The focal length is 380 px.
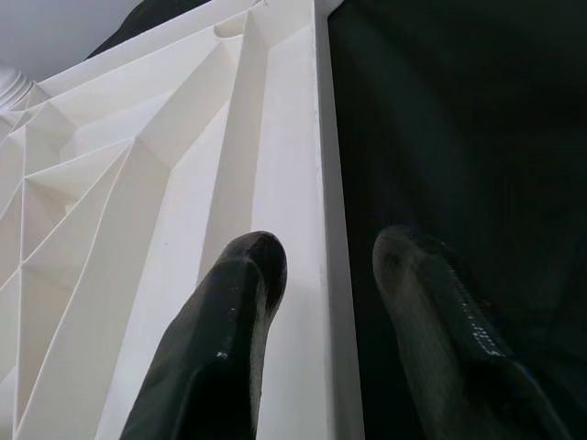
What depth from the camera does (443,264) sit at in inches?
2.81

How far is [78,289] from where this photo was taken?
0.489 ft

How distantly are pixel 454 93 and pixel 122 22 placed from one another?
0.514 m

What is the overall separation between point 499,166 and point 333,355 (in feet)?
0.380

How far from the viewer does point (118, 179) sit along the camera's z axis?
0.607ft

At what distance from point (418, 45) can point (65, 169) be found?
0.229 m

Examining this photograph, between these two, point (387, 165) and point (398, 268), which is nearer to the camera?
point (398, 268)

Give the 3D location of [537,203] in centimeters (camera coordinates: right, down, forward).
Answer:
(9.3, -0.6, 14.4)

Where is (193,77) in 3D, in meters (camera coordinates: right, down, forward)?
(-0.070, -0.093, 0.244)

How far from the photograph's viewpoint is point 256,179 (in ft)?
0.635

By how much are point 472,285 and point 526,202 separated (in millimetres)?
100

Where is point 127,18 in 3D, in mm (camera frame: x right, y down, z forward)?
(-241, -280, 516)

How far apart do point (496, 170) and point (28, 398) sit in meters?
0.203

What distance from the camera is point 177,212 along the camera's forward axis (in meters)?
0.201

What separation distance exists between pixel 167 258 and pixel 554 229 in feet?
0.547

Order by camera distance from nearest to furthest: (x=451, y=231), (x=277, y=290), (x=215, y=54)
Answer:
1. (x=277, y=290)
2. (x=451, y=231)
3. (x=215, y=54)

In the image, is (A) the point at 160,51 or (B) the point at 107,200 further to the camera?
(A) the point at 160,51

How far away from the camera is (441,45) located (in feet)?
0.729

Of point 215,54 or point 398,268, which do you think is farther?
point 215,54

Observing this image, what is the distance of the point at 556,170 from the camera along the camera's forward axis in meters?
0.148

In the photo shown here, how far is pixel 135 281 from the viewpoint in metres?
0.177

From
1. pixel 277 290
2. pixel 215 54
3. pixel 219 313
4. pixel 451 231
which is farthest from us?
pixel 215 54

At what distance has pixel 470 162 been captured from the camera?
16.8 centimetres
